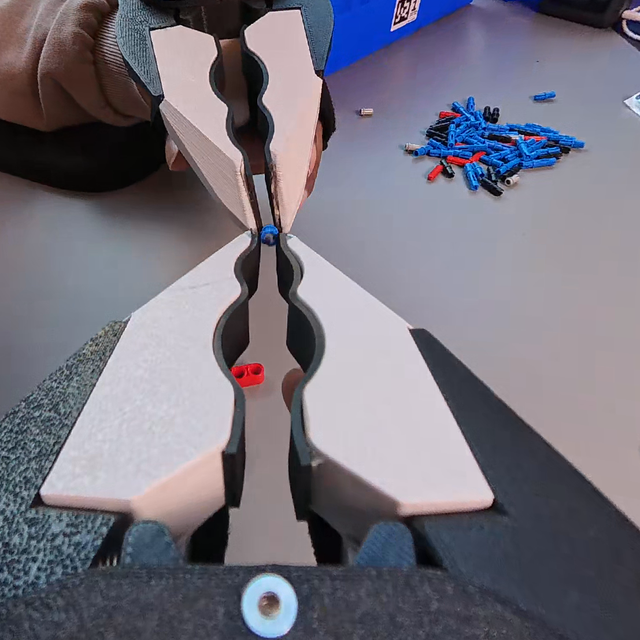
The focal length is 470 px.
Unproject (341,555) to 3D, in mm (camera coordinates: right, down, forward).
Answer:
(6, 86, 183)

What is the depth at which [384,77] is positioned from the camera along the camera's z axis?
0.403 metres

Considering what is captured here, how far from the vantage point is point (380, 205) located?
0.301 m

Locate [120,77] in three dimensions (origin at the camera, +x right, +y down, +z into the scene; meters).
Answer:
(-0.128, -0.155, 0.270)

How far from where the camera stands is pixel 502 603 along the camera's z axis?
0.055 meters

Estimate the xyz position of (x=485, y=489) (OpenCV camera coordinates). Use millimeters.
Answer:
(22, 23, 71)

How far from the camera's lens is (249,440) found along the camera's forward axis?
0.677 ft

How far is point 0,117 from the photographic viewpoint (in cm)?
31.2

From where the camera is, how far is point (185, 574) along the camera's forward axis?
5.4cm

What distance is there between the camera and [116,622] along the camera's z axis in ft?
0.161

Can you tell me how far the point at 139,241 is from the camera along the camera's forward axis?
0.273 metres

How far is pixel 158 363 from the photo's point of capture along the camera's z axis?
3.30 inches
